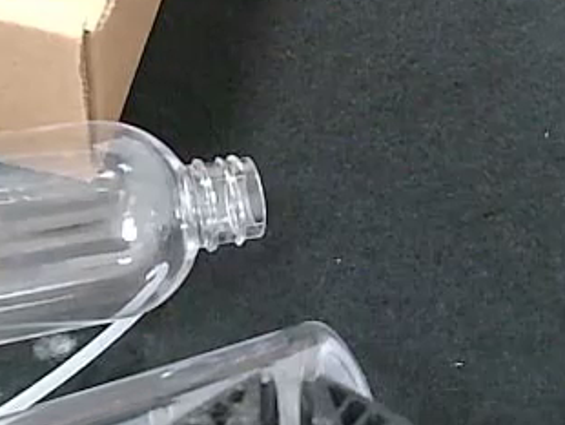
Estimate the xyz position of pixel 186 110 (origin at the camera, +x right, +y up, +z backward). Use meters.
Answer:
(-0.024, 0.025, -0.208)

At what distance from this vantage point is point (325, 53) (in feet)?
0.72

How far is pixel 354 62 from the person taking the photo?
0.725ft

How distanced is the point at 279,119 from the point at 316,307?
50 mm

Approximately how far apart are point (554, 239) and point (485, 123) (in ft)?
0.12

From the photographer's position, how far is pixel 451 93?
0.726 feet

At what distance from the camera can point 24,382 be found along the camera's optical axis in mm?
176

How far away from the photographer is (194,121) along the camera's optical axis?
0.21 m

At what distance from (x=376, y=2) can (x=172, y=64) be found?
2.39 inches

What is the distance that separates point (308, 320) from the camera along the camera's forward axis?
189 mm

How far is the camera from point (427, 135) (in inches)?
8.44

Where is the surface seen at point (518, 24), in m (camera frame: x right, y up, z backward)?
(0.068, 0.054, -0.236)

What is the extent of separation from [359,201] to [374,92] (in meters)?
0.03

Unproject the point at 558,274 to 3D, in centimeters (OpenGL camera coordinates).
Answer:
(6.9, -1.5, -20.1)

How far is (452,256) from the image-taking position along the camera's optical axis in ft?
0.66

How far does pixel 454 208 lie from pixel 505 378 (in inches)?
1.76

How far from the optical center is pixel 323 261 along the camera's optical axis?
0.639 feet

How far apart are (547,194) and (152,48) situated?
108mm
